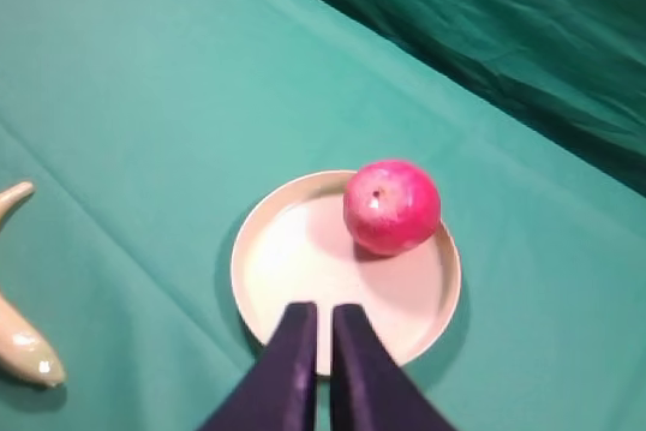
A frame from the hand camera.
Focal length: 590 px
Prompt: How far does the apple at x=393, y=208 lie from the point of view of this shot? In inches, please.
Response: 16.6 in

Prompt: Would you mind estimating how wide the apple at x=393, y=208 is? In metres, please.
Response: 0.072 m

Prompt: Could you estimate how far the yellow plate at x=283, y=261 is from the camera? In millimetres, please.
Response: 472 mm

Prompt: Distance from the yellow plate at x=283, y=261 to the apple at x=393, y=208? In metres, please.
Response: 0.105 m

